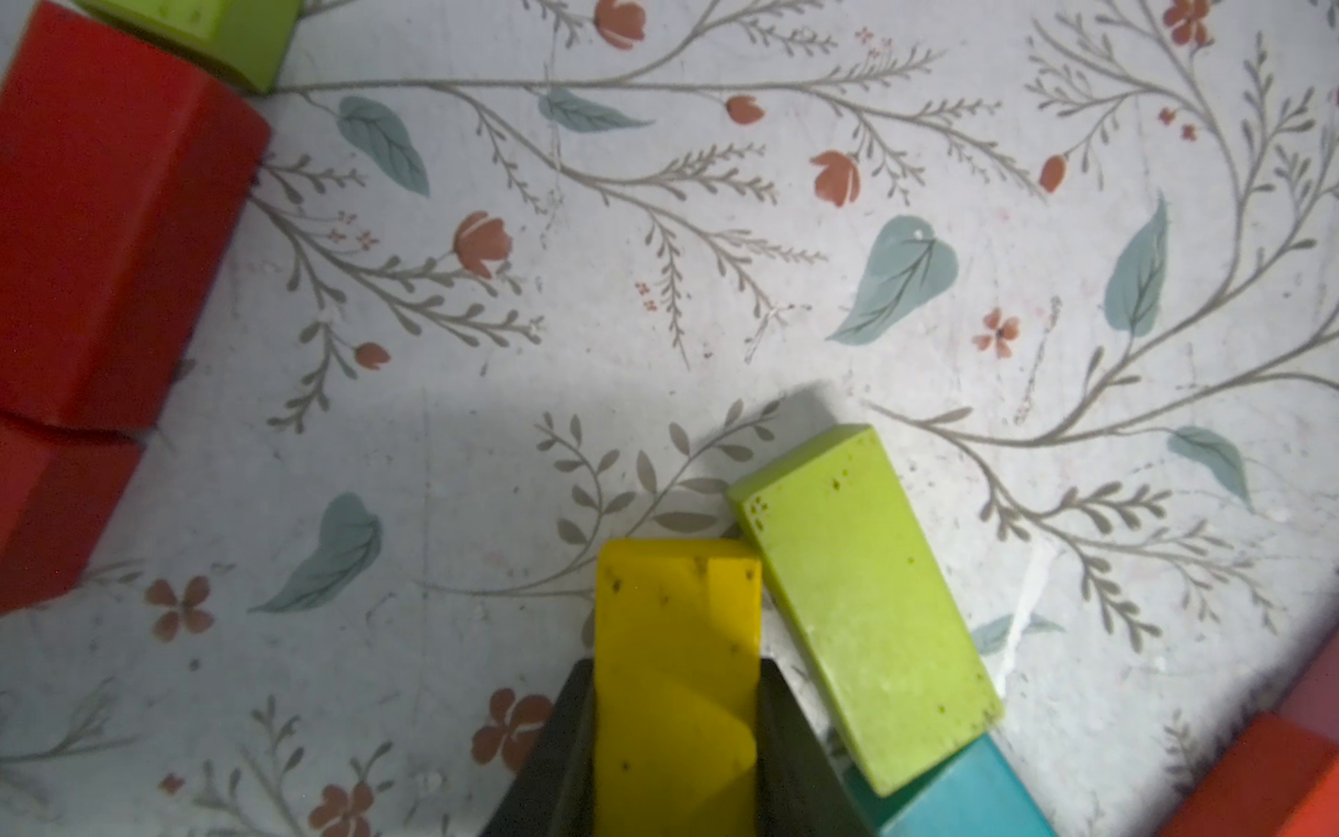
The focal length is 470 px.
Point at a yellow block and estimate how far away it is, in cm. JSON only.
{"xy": [676, 591], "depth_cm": 7.9}
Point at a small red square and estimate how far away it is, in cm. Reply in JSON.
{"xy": [132, 146], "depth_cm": 7.6}
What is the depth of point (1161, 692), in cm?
11.0
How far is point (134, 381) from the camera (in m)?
0.08
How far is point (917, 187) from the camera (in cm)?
10.5
